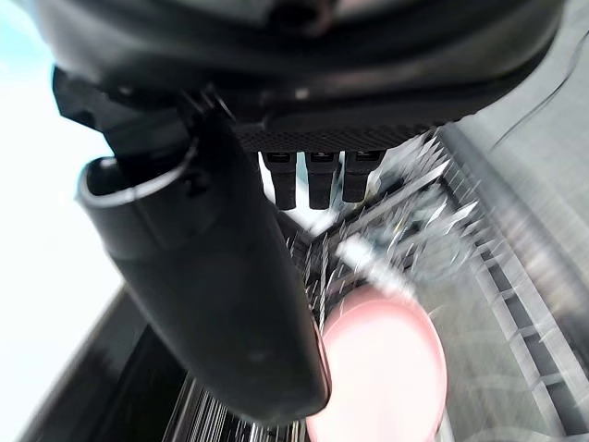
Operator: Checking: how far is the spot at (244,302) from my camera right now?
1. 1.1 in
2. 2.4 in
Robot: 2
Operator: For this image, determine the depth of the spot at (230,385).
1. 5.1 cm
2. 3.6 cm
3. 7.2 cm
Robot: 3
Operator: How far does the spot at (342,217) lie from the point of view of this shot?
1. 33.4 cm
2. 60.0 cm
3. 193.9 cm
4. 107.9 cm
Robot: 2
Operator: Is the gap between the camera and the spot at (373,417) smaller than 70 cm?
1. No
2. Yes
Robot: 2
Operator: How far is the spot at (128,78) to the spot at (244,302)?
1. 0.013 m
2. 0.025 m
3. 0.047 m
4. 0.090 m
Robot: 3
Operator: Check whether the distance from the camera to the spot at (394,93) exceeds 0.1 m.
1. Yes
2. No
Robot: 2
